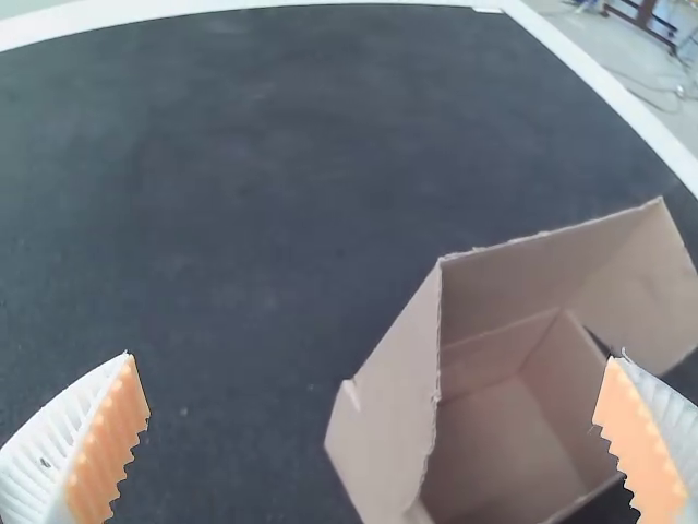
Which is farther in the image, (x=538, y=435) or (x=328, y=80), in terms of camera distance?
(x=328, y=80)

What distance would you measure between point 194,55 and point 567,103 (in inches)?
20.98

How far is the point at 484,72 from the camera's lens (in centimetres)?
81.9

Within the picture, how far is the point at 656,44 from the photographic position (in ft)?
11.820

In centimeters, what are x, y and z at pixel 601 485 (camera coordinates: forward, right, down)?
(37.0, 15.8, 14.9)

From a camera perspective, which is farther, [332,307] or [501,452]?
[332,307]

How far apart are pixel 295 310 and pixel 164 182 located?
0.616ft

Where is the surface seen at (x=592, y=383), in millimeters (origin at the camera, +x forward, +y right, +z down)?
(390, 151, 77)

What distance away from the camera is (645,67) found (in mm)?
3182

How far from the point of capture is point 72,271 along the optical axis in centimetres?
43.9

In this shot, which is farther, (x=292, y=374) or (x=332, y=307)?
(x=332, y=307)

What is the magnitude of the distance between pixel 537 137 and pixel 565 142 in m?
0.043

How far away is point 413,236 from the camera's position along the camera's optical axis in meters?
0.552

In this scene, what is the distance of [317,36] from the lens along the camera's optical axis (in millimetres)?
788

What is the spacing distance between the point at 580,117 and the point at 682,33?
3637 mm

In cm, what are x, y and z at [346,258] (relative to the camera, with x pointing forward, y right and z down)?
(51.6, -2.5, -1.2)

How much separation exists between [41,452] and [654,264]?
33.7cm

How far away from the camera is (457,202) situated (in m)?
0.600

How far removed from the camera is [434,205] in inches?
23.16

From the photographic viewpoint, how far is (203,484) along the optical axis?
35.5cm

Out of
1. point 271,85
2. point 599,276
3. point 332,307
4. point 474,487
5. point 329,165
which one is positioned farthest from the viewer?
point 271,85

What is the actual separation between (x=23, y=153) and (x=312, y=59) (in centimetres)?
39.4

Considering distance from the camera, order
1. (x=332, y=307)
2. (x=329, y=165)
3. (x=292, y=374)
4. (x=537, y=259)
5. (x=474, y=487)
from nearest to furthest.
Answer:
(x=537, y=259)
(x=474, y=487)
(x=292, y=374)
(x=332, y=307)
(x=329, y=165)
